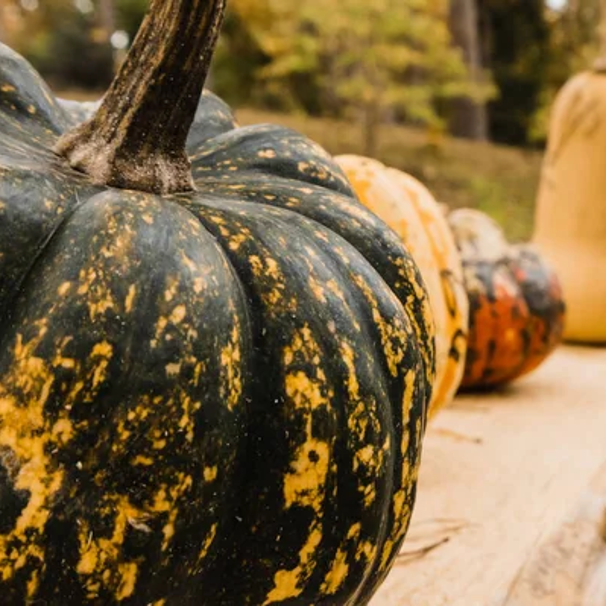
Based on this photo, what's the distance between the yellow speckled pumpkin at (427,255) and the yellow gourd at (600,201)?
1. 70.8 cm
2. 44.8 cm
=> 2
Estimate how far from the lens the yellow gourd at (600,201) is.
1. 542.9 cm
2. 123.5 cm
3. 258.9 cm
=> 2
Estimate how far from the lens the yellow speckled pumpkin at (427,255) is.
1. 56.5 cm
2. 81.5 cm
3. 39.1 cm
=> 2
